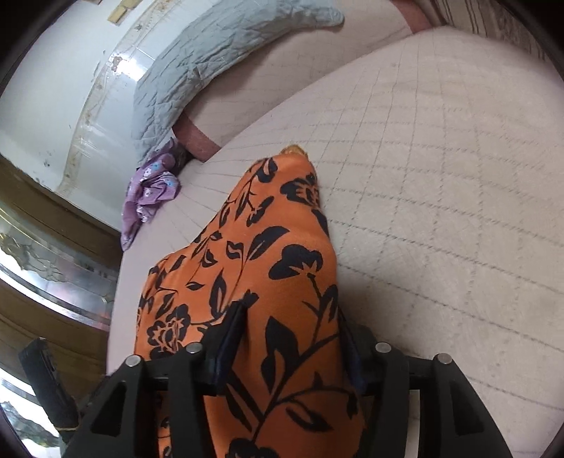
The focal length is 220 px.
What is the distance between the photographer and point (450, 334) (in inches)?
3.65

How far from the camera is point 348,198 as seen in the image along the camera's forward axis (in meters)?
0.185

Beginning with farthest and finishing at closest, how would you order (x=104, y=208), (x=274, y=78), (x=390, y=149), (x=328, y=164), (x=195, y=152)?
(x=104, y=208), (x=195, y=152), (x=274, y=78), (x=328, y=164), (x=390, y=149)

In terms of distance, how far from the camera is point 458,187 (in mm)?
122

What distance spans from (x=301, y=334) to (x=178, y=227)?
0.404m

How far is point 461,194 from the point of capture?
119mm

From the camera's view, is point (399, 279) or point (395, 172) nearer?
point (399, 279)

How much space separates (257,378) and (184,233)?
356mm

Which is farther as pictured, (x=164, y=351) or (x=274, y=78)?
(x=274, y=78)

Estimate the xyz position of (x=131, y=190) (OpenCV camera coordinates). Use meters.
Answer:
(-0.449, -0.166, 0.497)

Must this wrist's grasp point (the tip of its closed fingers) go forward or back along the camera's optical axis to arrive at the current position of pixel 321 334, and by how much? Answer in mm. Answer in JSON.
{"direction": "back", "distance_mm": 36}

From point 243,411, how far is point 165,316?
13.4 cm

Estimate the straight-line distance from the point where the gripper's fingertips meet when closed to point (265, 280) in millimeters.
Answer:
30

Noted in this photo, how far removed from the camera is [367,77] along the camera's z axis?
26.2 centimetres

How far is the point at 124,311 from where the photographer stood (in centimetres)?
46.3

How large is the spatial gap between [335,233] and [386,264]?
5.4 centimetres

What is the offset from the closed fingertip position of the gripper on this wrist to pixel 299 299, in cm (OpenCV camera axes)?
(0.5, -1.2, -2.8)

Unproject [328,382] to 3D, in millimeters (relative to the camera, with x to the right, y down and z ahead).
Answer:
(19, 60, 82)

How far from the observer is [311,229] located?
0.428ft

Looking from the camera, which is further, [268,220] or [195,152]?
[195,152]

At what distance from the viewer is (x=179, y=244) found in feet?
1.215

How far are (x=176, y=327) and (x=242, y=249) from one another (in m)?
0.092

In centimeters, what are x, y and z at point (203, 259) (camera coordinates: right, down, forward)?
(-7.4, 1.0, 18.5)

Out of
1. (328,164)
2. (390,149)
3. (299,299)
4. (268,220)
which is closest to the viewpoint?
(299,299)

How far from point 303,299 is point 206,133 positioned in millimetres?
552

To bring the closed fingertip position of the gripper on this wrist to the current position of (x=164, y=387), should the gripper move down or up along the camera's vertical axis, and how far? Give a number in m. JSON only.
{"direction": "down", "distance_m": 0.019}

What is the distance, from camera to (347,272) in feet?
0.510
